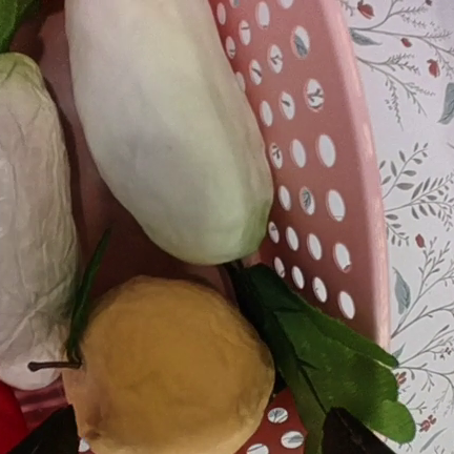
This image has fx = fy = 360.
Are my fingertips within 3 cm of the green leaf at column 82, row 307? No.
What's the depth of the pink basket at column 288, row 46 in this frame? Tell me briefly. Roughly 8.6 cm from the viewpoint.
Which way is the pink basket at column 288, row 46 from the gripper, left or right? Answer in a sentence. Pretty sure it's right.
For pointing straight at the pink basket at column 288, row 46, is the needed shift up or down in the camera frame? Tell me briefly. Up, toward the pink basket at column 288, row 46.
